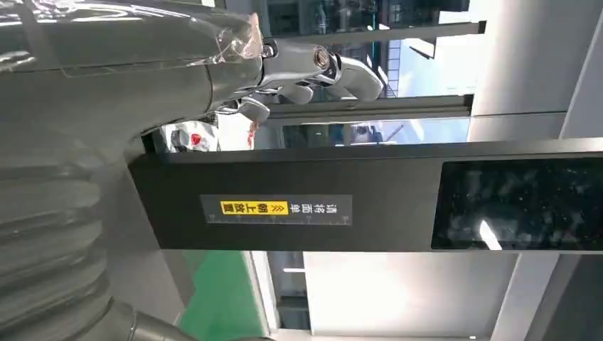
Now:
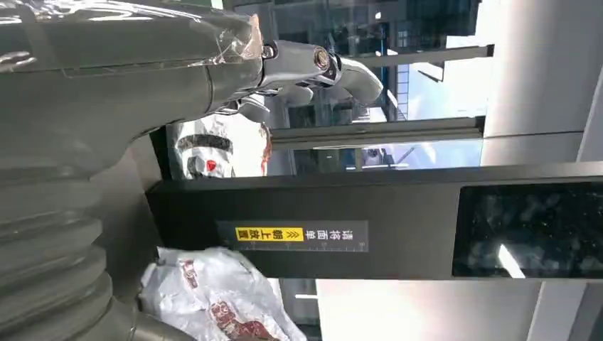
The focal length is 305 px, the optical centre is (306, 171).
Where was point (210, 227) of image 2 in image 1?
[195, 201]
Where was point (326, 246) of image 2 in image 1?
[311, 219]
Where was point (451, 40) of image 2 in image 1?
[444, 15]
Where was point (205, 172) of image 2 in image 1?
[190, 146]
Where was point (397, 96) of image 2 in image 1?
[388, 73]
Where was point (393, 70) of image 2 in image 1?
[385, 46]
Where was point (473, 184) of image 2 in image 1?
[454, 159]
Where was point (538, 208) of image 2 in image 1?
[516, 183]
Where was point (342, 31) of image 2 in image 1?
[333, 4]
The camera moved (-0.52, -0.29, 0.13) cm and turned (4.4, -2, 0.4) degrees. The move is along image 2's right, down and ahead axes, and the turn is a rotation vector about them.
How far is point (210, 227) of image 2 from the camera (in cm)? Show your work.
Match in image 1: (195, 201)
Lens distortion: small
Without the rotation = (195, 201) rotated by (-4.4, 2, -0.4) degrees = (206, 225)
Shift in x = 206 - 210 = -4 px, too small to triangulate
Depth by eye ≈ 38.4 cm
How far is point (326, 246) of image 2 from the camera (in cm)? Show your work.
Match in image 1: (311, 219)
Lens distortion: small
Without the rotation = (311, 219) rotated by (-4.4, 2, -0.4) degrees = (322, 243)
Shift in x = 322 - 326 = -4 px, too small to triangulate
Depth by eye ≈ 37.1 cm
